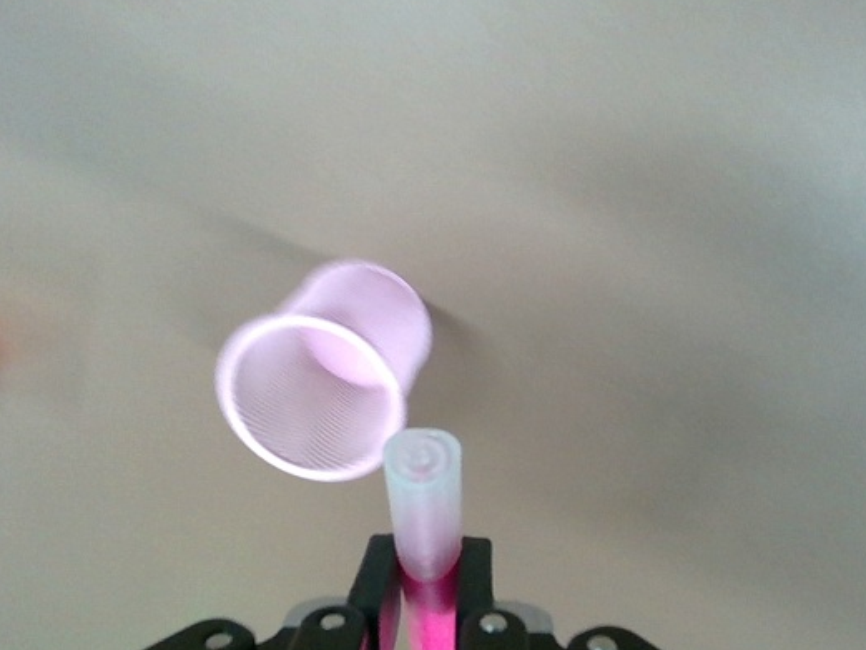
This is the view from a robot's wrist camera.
Next: overall length of the pink cup at 318,374. Give it in millimetres. Answer: 127 millimetres
How far is it from the pink cup at 318,374 over to the pink marker at 421,467? Give it in millimetres. Answer: 283 millimetres
Does a 100 millimetres opening suffice to grasp the pink cup at 318,374 across its width? Answer: yes
What's the depth of the pink cup at 318,374 in this frame? Give it in millimetres. Answer: 397 millimetres
What is the distance between the camera and the pink marker at 421,467? Give it in millimetres. Answer: 128 millimetres
